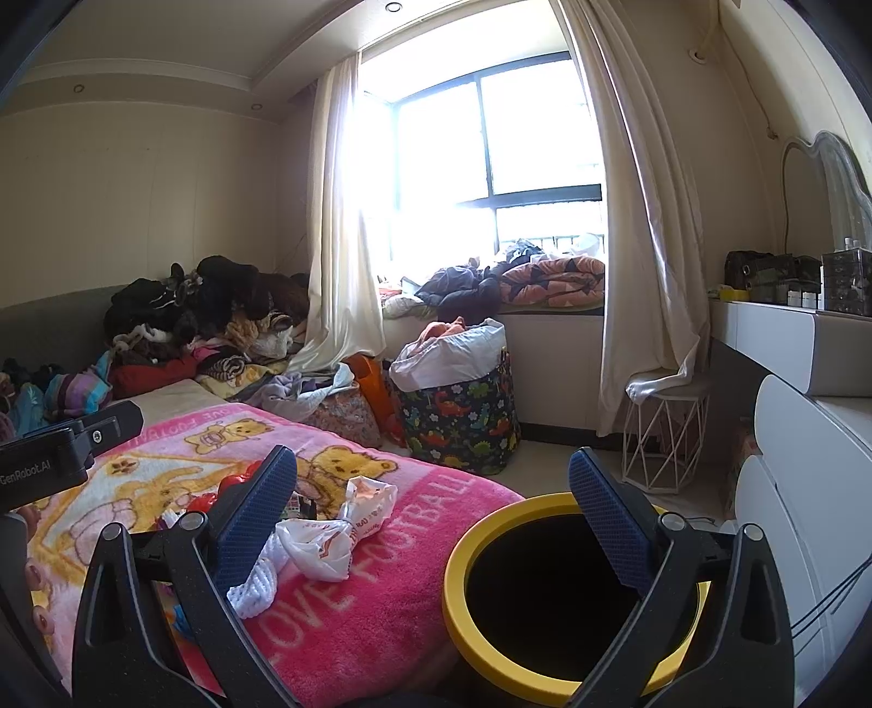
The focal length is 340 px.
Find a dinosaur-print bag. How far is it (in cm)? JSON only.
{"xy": [464, 426], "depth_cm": 130.5}
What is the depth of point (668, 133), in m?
0.85
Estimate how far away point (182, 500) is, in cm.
36.5
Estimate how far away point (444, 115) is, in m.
2.29
